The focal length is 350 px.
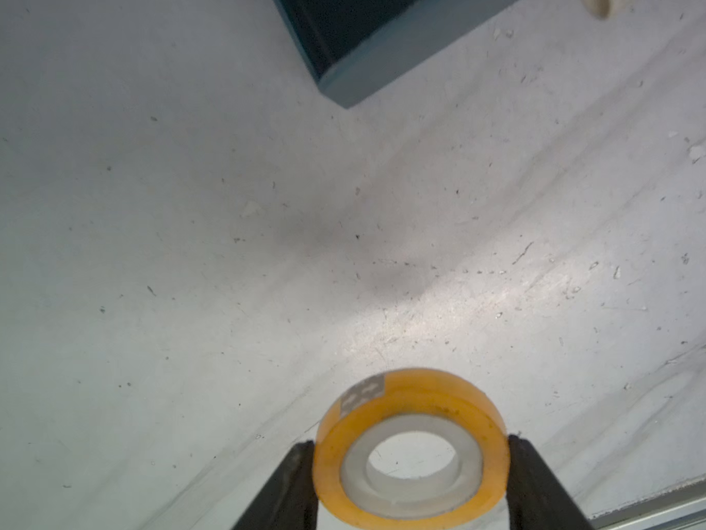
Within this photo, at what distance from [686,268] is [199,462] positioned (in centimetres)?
26.4

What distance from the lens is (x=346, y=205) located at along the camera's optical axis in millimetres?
151

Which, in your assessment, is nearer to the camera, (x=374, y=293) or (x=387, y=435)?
(x=387, y=435)

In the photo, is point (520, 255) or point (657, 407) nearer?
point (520, 255)

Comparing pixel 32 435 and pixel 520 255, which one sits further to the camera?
pixel 32 435

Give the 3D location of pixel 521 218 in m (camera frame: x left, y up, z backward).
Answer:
(-0.077, 0.020, -0.148)

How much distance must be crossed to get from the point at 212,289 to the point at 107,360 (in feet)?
0.20

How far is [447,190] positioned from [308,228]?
63mm

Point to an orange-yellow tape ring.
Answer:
(426,394)

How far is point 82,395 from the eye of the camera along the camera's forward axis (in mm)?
186

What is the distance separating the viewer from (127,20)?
0.14 meters

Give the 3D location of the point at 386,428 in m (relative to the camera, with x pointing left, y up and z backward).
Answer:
(-0.009, -0.037, -0.085)

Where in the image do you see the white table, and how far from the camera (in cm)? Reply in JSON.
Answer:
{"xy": [160, 216], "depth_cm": 15.8}

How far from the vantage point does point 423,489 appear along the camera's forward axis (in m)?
0.10

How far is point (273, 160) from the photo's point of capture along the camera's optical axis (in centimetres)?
14.8

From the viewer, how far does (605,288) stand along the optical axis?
15.5 centimetres

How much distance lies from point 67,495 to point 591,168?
0.989 feet

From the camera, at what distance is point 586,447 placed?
183 millimetres

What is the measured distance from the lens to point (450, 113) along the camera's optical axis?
5.41 inches
